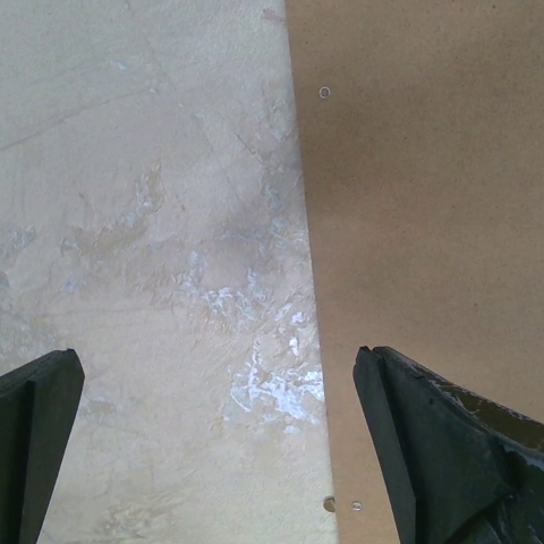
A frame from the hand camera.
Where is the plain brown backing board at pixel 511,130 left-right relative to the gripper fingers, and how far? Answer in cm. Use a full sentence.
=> The left/right gap between the gripper fingers and the plain brown backing board at pixel 511,130 measures 10.3 centimetres to the right.
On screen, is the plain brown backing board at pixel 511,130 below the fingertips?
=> No.
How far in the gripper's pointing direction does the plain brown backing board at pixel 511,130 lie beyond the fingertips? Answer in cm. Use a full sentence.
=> Measured along the approach axis, the fingertips are short of the plain brown backing board at pixel 511,130 by 7.5 centimetres.
